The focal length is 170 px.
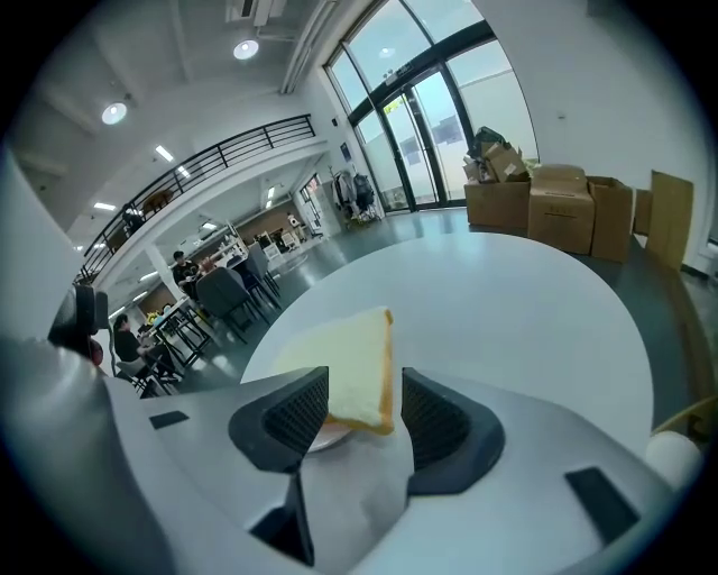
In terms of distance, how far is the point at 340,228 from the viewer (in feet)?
15.989

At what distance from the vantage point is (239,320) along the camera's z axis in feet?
6.858

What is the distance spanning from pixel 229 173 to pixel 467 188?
4.632 metres

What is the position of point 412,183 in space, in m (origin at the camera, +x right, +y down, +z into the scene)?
(1.087, -2.147, 3.147)

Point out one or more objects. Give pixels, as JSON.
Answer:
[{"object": "bread", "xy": [353, 366]}, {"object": "plate", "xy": [318, 438]}]

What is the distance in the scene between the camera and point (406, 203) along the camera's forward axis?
3583 millimetres

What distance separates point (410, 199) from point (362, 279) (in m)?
3.711

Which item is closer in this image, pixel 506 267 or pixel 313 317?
pixel 506 267

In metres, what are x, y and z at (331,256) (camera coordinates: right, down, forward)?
(-0.531, -0.549, 3.076)

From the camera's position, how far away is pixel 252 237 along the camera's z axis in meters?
5.061

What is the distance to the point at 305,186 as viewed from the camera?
489.4cm

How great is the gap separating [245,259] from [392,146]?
3403mm

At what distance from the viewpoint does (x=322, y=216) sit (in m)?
4.714

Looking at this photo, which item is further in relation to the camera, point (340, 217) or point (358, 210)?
point (340, 217)

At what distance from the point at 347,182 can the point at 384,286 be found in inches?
157.54

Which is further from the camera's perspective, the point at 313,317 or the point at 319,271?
the point at 319,271

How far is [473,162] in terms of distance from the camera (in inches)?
61.89

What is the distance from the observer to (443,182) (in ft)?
8.643
